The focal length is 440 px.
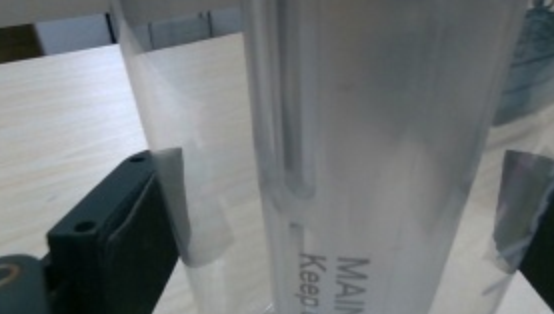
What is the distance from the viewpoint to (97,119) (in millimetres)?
299

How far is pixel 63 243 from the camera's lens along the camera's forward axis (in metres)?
0.07

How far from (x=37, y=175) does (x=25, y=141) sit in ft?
0.14

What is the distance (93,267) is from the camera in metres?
0.07

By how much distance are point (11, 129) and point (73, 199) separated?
0.321ft

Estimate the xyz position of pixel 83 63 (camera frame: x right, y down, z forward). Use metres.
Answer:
(-0.164, -0.080, 0.376)

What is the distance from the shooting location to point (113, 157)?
0.26 meters

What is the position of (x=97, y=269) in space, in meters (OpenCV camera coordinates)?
(-0.027, 0.017, 0.068)

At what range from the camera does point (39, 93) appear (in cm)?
33.5

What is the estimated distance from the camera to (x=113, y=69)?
36.4cm

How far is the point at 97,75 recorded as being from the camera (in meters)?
0.36

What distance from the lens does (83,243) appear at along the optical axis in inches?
2.64

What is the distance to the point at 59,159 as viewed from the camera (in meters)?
0.26

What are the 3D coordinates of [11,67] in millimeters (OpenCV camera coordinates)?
(-223, -76, 376)

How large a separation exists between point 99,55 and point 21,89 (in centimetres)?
7.4

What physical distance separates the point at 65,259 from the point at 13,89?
0.33m
